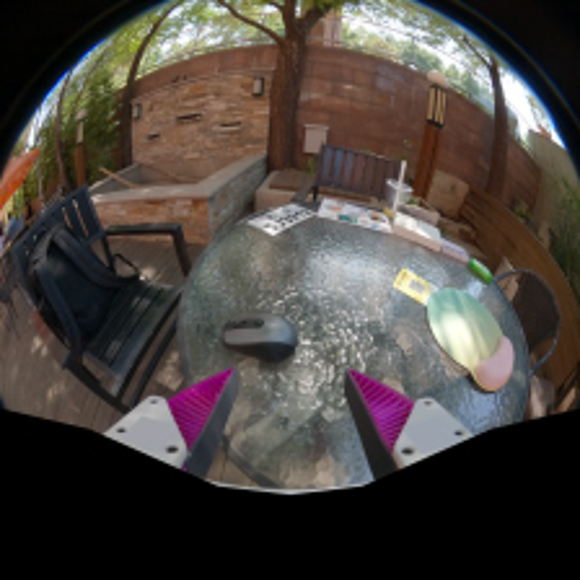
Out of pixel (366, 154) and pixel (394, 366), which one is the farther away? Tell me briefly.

The farther one is pixel (366, 154).

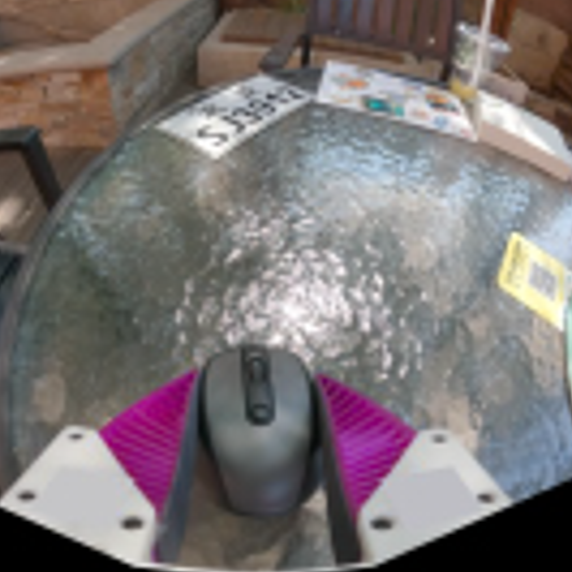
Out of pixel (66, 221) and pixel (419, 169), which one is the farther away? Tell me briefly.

The farther one is pixel (419, 169).

